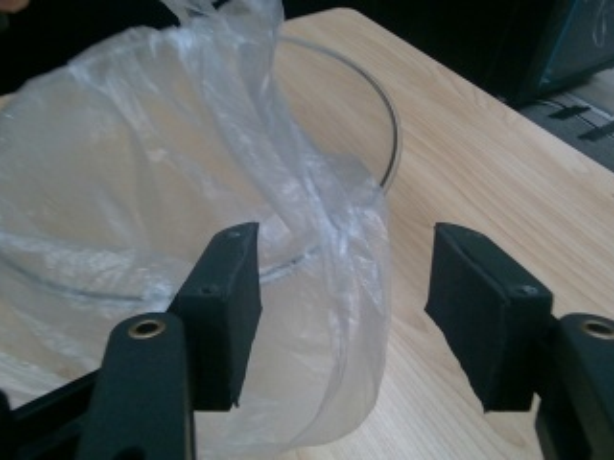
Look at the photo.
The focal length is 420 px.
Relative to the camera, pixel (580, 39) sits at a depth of 54.7 in.
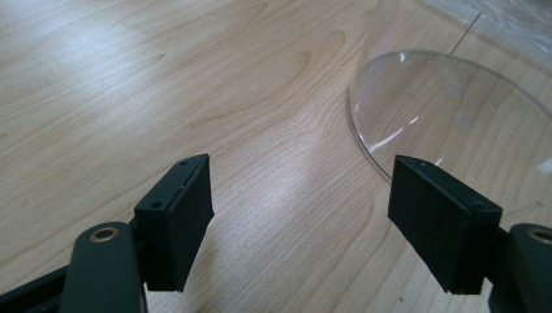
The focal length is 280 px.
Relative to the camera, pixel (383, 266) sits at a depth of 4.7 in.
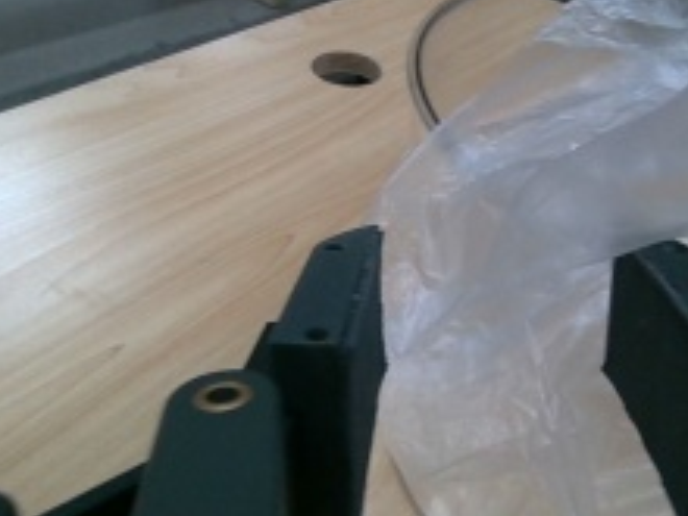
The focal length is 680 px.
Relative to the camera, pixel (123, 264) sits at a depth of 13.0 in.
